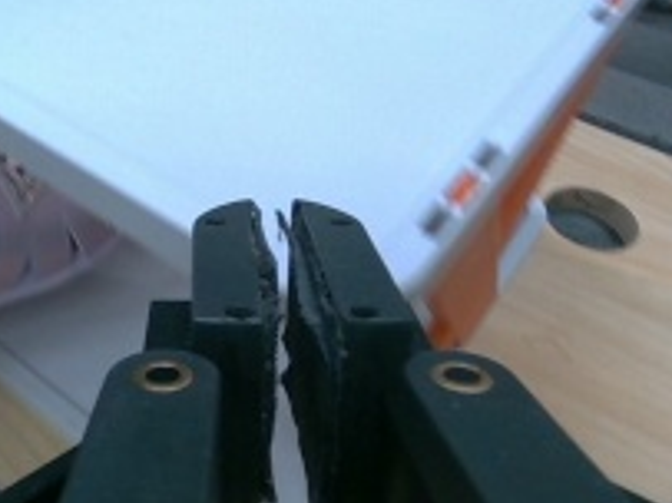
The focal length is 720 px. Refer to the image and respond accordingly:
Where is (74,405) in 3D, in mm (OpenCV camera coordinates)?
(-108, 64, 288)

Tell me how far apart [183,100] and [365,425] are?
0.394 ft

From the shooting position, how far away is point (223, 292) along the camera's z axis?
79mm

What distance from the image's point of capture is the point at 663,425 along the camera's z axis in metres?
0.34

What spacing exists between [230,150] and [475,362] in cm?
10.5

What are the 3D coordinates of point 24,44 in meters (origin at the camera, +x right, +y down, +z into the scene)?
(-0.086, -0.057, 0.186)

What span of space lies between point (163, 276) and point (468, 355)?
0.931 feet

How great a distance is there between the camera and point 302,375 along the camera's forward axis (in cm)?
9.0

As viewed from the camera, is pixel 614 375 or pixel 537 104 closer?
pixel 537 104

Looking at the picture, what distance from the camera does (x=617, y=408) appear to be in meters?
0.34

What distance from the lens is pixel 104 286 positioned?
1.090ft

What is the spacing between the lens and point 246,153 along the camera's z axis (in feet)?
0.54

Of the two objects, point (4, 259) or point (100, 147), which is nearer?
point (100, 147)

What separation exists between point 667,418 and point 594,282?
0.07m

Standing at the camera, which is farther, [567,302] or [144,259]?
[567,302]

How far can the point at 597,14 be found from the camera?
0.22m

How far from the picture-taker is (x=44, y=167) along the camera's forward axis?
0.16 meters

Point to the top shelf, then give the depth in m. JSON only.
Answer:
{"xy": [223, 1], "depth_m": 0.212}
